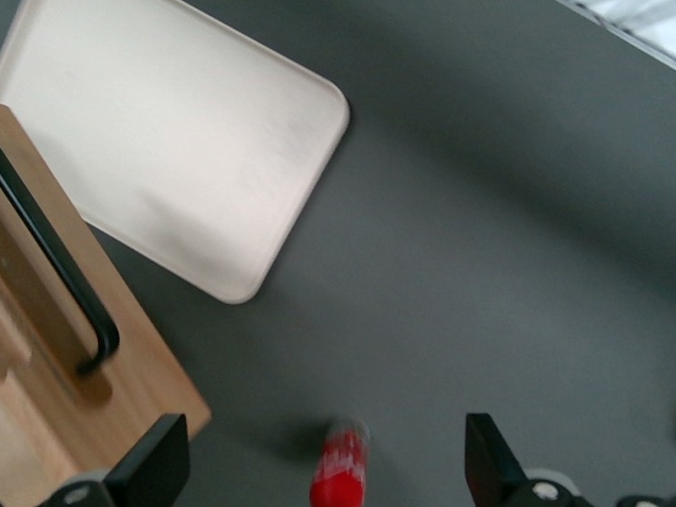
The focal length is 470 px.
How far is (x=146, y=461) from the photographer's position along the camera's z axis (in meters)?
0.114

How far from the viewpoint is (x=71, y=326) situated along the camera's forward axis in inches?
11.69

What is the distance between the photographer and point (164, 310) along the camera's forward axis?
564 mm

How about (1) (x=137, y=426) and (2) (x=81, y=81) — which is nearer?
(1) (x=137, y=426)

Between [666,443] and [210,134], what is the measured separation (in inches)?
24.68

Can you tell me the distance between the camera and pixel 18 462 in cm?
25.5

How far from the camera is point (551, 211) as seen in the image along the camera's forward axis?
51.1cm

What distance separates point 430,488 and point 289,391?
20.2 centimetres

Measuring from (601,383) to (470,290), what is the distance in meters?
0.182

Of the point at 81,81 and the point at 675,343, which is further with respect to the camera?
the point at 81,81

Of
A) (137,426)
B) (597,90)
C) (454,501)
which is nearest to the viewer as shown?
(137,426)

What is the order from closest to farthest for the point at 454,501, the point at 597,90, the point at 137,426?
the point at 137,426, the point at 597,90, the point at 454,501

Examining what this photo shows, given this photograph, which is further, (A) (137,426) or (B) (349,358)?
(B) (349,358)

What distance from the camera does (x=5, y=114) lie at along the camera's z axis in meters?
0.376

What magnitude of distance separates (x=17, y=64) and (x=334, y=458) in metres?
0.572

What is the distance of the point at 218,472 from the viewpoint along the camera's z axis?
573 mm

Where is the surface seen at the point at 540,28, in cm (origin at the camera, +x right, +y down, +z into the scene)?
(21.7, -24.0, 49.8)

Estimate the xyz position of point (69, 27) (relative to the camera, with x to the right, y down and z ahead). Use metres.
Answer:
(-0.308, -0.259, 0.549)

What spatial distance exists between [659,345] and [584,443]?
0.139m

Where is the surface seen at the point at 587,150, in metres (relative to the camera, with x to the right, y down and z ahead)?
(0.270, -0.112, 0.502)

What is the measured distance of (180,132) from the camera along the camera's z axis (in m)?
0.545

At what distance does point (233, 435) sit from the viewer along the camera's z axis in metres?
0.568

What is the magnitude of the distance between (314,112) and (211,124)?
118 mm
